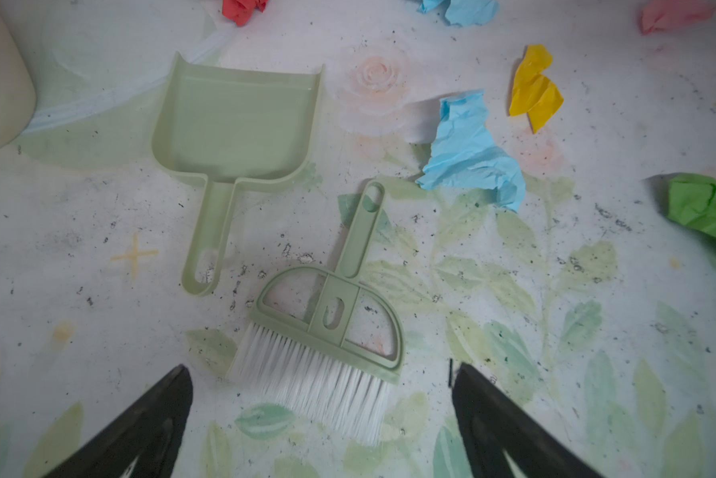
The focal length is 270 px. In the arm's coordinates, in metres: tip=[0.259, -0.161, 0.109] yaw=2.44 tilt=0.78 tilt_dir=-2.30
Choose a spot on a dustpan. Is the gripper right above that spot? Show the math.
Dustpan: at (236, 120)
Spot straight below the gripper: (318, 354)
Error right in the image ≈ -0.069 m
Error up in the image ≈ 0.173 m
Image right, in the arm's axes = (cos(yaw), sin(yaw)) = (cos(2.44), sin(2.44)) = (-0.764, 0.645)
Image up, in the arm's axes = (-sin(yaw), cos(yaw)) = (-0.645, -0.764)
Move = error right × image right + error up × image up = -0.069 × (-0.764, 0.645) + 0.173 × (-0.645, -0.764) = (-0.059, -0.177) m
New position = tip + move = (0.259, -0.161) + (-0.059, -0.177) = (0.200, -0.338) m
Distance to move = √((-0.059)² + (-0.177)²) = 0.187 m
Lined up (within 0.02 m)? 0.187 ≥ 0.02, so no
